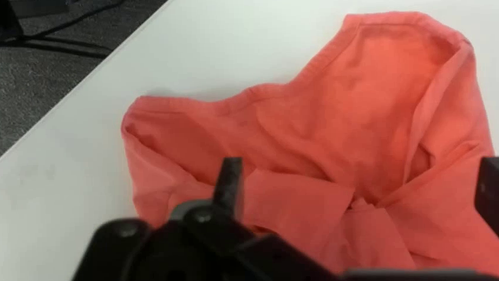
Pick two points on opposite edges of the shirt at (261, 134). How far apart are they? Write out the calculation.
Physical span ≈ 29.2 cm
Edges: (121, 126), (493, 149)
Span in the image = sqrt((493 - 121)^2 + (149 - 126)^2) = 373 px
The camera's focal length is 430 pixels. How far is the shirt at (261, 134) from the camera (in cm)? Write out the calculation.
Depth = focal length * physical span / span in the image = 430 * 29.2 / 373 = 33.7 cm
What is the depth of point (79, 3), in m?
1.061
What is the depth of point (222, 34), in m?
0.336
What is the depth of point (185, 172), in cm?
35.3
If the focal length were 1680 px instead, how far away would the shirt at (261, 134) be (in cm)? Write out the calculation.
Depth = focal length * physical span / span in the image = 1680 * 29.2 / 373 = 131.5 cm
